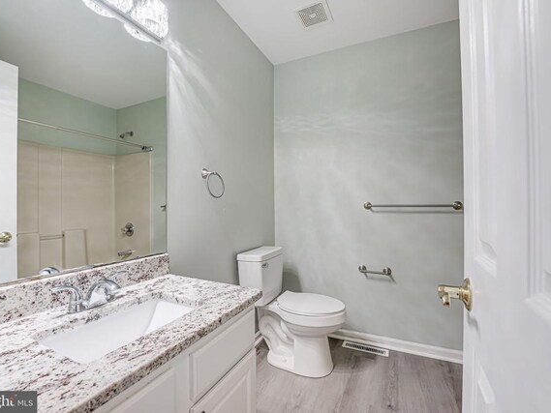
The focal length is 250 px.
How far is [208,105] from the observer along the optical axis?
157cm

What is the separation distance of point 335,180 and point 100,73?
1.68 m

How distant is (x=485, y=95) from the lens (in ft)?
1.54

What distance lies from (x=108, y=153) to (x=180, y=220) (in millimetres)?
461

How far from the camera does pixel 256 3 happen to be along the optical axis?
167cm

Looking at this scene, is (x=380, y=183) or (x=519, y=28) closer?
(x=519, y=28)

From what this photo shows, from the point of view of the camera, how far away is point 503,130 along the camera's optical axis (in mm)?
367

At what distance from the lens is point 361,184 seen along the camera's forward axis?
204 centimetres

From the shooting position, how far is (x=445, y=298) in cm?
60

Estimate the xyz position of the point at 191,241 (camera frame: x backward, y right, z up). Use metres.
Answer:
(-1.43, -0.48, -0.20)

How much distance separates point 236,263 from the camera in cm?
181

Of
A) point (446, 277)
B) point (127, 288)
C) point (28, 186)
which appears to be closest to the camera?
point (28, 186)

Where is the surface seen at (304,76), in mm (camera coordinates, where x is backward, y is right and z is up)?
(-2261, 267, 1187)

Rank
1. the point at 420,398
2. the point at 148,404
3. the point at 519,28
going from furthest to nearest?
1. the point at 420,398
2. the point at 148,404
3. the point at 519,28

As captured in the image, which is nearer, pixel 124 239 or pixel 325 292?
pixel 124 239

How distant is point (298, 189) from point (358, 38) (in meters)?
1.32

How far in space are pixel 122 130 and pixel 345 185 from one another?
1.61 m

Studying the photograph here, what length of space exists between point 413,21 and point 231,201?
187cm

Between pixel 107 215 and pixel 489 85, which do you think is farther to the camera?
pixel 107 215

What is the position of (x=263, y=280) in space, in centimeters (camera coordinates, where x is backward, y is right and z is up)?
(-175, -8, -53)

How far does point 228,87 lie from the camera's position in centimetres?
176

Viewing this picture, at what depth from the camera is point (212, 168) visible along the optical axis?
1604mm

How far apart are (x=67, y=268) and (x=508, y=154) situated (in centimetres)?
129
